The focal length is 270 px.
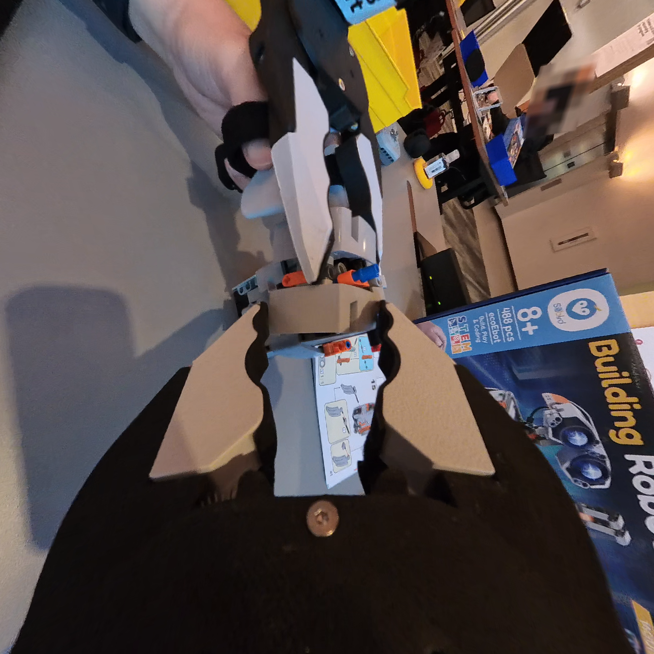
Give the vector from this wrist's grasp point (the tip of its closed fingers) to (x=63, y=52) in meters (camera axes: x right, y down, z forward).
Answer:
(-0.160, -0.154, 0.015)

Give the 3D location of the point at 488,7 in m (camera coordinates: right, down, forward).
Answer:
(1.798, -3.544, 3.045)

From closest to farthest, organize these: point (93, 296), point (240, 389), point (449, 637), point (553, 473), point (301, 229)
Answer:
1. point (449, 637)
2. point (553, 473)
3. point (240, 389)
4. point (301, 229)
5. point (93, 296)

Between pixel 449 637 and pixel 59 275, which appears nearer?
pixel 449 637

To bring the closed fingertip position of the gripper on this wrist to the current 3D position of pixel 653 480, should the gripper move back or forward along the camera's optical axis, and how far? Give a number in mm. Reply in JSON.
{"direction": "forward", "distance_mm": 61}

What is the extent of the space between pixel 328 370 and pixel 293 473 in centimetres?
9.4

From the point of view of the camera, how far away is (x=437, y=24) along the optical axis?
230.3cm

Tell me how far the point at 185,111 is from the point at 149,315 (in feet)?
0.571

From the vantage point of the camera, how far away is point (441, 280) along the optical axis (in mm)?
509

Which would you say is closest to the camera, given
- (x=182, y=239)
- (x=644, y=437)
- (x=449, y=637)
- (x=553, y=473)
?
(x=449, y=637)

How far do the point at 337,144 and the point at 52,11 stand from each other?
0.623 ft

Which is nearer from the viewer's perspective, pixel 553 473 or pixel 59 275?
pixel 553 473

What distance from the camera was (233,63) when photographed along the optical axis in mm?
145

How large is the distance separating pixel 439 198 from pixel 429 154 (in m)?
0.391

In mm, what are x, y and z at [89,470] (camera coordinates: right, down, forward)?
(-118, 71, 136)

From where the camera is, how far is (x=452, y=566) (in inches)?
1.74

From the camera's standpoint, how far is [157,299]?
17.6 centimetres

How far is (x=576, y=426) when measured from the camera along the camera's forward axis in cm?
25.2

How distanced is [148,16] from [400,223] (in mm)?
412

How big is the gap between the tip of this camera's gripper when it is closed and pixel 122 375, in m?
0.120

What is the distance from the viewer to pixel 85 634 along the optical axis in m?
0.038

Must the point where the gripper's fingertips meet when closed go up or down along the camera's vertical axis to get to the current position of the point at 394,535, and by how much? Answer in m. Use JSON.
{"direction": "down", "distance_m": 0.050}

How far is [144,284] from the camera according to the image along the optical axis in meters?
0.172

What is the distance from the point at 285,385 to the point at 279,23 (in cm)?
21.7

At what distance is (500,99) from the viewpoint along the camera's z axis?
193.4 centimetres

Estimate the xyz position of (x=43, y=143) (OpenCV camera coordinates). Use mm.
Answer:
(-156, -101, 151)
